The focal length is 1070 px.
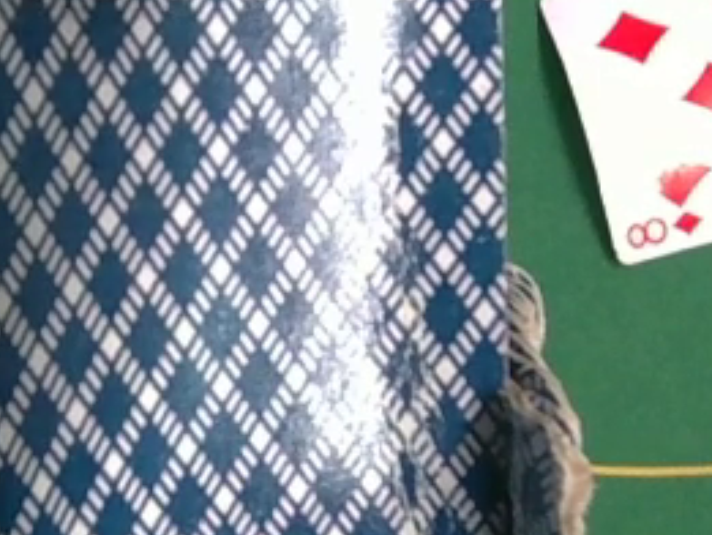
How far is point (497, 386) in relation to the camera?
6.0cm

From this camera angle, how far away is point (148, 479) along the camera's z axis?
0.189 ft

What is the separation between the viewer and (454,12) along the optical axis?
0.059 m

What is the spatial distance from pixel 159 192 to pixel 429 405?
0.062ft

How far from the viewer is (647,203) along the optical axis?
0.230 m

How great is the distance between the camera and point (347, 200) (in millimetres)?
58

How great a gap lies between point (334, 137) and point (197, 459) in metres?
0.019

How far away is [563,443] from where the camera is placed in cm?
5.8

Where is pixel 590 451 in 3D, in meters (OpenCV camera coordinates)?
(0.047, 0.037, 0.231)

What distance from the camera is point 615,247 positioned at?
23.0 centimetres

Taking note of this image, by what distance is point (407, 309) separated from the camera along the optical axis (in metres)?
0.060

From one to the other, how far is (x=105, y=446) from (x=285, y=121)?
0.020 meters

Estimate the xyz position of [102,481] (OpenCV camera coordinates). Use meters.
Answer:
(-0.014, 0.011, 0.057)

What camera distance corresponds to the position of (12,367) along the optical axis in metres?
0.053

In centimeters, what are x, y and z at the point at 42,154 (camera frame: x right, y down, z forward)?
(-1.5, -0.5, 5.1)

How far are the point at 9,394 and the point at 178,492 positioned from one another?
0.036 ft
